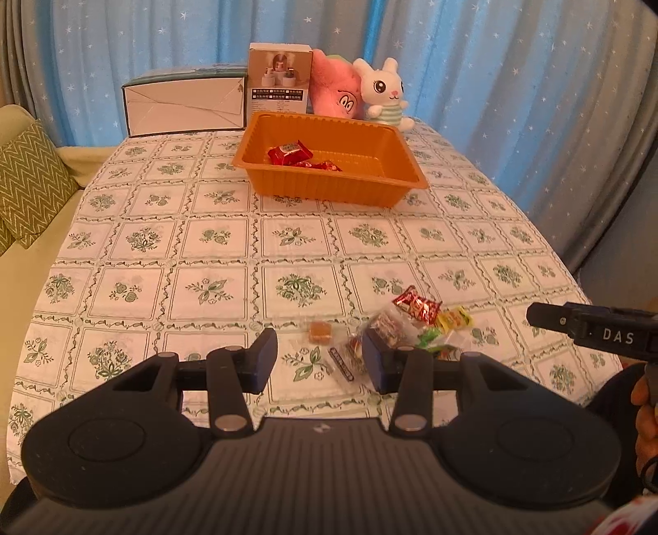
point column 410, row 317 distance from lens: 32.7 cm
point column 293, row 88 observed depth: 58.3 cm
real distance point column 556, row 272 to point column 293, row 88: 62.9 cm
